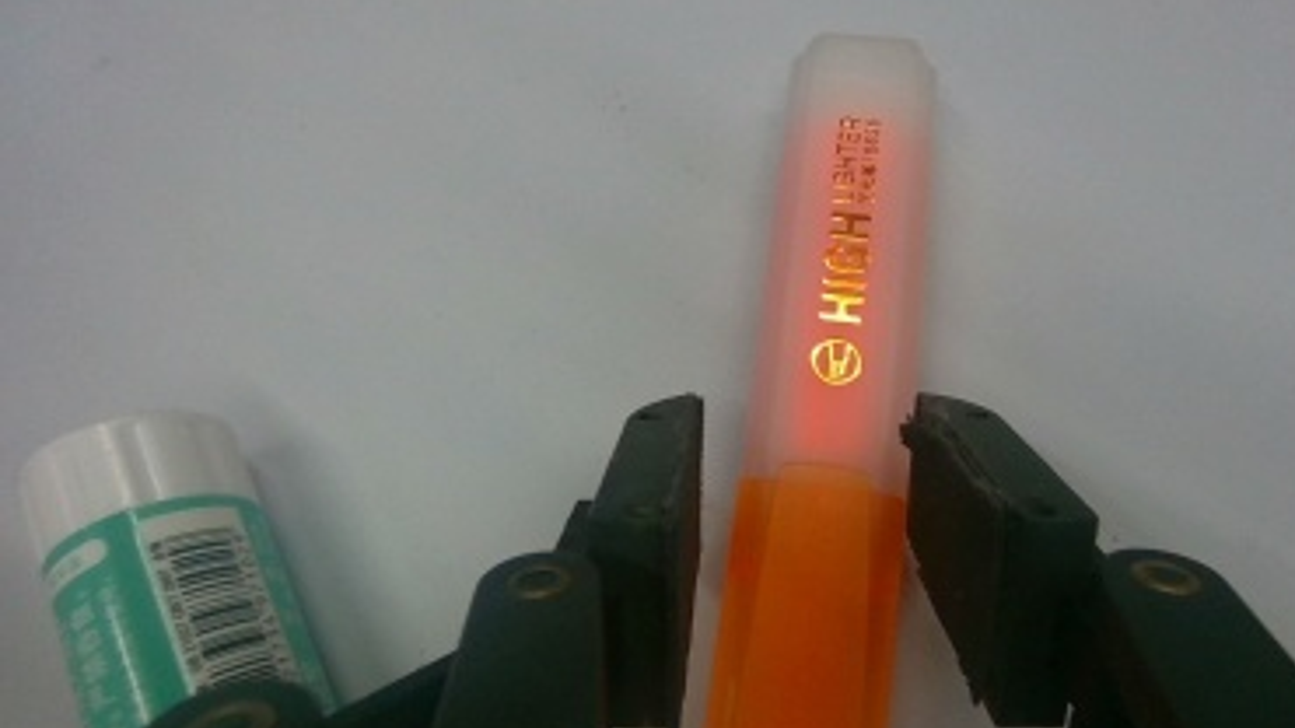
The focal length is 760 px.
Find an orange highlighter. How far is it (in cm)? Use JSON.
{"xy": [806, 638], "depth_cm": 9.4}
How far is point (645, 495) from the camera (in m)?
0.072
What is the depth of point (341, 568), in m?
0.115
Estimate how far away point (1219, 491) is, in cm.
11.1
